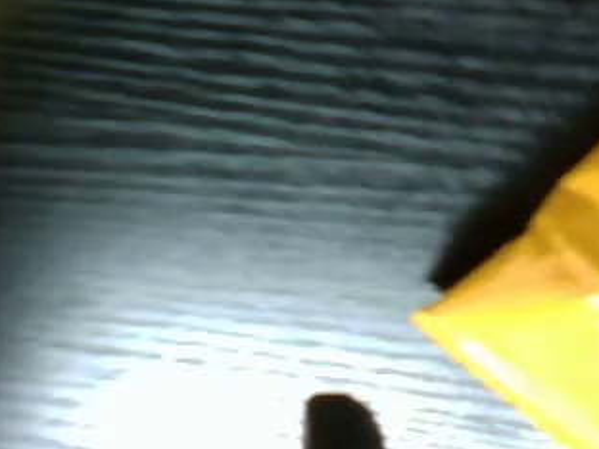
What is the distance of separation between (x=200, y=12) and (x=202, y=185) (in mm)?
29

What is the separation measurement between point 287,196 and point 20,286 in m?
0.05

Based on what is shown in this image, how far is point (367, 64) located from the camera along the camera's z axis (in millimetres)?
176

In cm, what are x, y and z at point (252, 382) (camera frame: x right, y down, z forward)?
(-0.8, 2.7, 20.2)

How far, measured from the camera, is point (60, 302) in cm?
20.5

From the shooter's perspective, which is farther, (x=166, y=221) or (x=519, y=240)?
(x=166, y=221)

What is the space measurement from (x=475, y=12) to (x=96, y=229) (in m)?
0.07

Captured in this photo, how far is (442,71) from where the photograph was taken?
17.4cm

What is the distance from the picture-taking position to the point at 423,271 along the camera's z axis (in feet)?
0.61

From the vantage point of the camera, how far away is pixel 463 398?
0.19 metres

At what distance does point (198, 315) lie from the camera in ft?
0.65

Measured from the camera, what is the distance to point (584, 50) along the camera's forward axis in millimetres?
169

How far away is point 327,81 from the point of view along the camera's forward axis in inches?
7.03

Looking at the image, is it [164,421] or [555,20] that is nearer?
[555,20]

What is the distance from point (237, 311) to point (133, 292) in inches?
0.74

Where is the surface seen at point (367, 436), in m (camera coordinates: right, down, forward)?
(0.006, 0.019, 0.105)

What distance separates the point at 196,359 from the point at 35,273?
0.03 meters

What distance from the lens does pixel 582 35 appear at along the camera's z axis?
0.550 feet

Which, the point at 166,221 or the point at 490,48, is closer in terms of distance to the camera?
the point at 490,48

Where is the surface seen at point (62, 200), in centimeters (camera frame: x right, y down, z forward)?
(-4.1, -0.4, 19.7)

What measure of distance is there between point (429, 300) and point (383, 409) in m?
0.02
